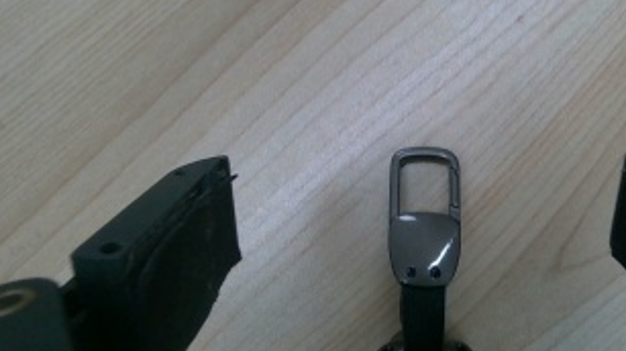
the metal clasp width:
2 centimetres
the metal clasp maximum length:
4 centimetres
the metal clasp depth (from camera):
13 centimetres
